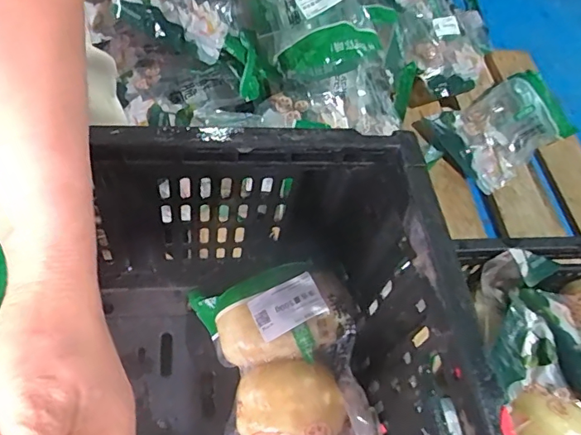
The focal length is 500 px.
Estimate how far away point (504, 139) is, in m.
0.905
